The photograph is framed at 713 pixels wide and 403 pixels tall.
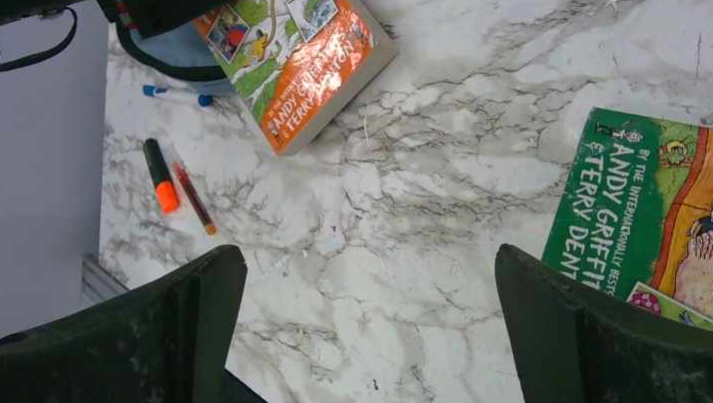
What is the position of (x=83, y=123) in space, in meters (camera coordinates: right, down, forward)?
(-0.445, -0.128, 0.734)

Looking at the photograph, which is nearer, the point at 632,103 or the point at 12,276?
the point at 632,103

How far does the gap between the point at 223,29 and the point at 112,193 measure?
43.2 cm

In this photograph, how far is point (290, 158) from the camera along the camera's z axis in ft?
1.39

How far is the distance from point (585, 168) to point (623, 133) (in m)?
0.03

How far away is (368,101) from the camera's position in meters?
0.36

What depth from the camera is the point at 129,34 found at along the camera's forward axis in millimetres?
482

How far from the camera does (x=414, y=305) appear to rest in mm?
337

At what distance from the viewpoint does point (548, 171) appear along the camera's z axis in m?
0.27

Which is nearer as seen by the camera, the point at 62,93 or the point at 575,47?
the point at 575,47

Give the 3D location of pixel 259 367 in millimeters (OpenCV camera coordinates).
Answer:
(-103, 178, 474)

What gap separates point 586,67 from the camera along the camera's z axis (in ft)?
0.81

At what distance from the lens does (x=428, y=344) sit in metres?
0.33

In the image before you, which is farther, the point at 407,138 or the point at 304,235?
the point at 304,235

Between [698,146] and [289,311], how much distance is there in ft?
1.17

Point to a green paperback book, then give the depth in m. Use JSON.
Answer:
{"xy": [678, 215], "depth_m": 0.201}

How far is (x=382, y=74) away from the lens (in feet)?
1.13

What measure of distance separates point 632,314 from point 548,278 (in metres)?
0.02
